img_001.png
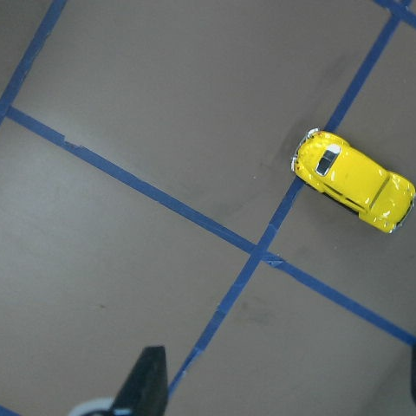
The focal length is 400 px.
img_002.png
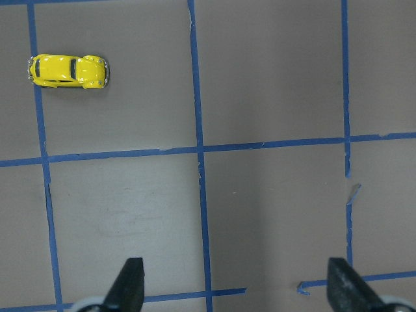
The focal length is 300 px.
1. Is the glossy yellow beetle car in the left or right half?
left
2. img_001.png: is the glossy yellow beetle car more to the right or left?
right
